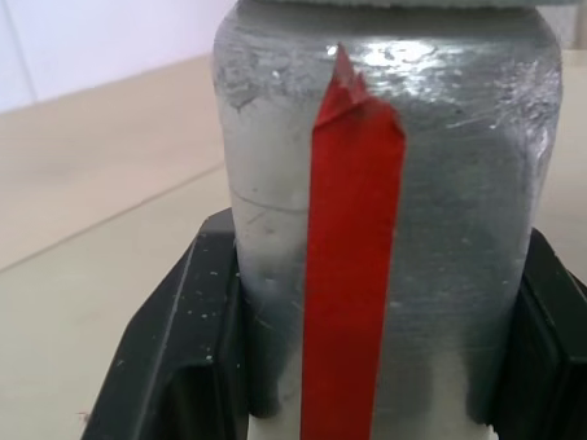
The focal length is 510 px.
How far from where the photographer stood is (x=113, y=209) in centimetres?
31.0

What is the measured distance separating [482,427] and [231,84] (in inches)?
2.36

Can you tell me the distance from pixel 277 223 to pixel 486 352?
0.032 m

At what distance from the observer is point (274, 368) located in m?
0.070

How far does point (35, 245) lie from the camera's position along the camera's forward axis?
0.277m

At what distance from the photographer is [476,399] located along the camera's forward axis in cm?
7.0

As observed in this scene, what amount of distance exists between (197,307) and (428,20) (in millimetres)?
44

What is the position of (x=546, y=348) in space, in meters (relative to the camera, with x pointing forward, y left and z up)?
(0.061, -0.030, -0.015)

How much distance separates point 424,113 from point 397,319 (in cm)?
2.4

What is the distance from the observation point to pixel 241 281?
0.234ft

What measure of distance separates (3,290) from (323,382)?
222 millimetres

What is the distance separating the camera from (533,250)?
0.242 feet

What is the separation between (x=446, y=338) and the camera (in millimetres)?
63

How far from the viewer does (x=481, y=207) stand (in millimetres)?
57

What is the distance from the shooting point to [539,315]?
0.064 metres

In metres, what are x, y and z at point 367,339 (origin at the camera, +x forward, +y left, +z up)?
(0.061, -0.009, -0.014)

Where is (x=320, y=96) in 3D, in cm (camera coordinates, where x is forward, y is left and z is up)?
(5.6, -0.3, 1.4)

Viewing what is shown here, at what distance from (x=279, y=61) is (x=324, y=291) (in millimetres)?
27
